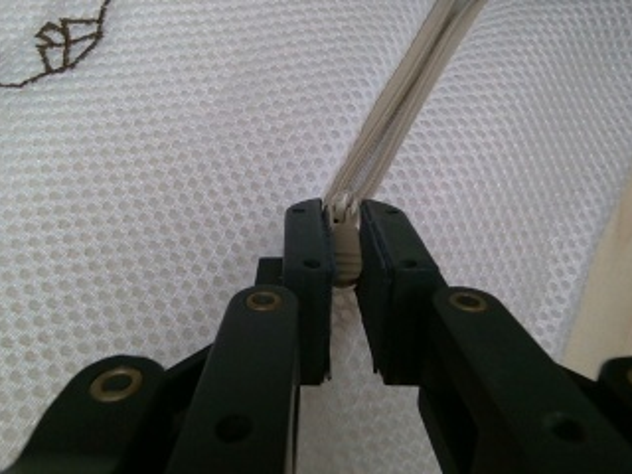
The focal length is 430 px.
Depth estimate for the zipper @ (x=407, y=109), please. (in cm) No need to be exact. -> Roughly 15 centimeters.
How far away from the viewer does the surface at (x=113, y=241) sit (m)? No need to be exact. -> Depth: 0.12 meters.
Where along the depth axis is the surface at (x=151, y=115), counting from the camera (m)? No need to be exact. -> Somewhere near 0.13 meters.
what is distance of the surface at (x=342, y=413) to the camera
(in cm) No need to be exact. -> 12 centimeters.
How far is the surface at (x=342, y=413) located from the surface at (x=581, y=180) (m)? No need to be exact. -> Approximately 0.12 meters.
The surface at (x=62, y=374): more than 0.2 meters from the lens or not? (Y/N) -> N
